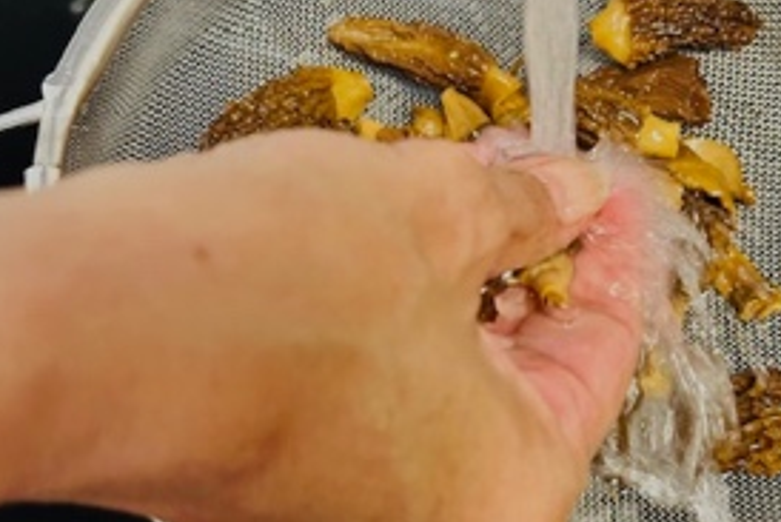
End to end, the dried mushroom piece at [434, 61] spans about 2 inches.
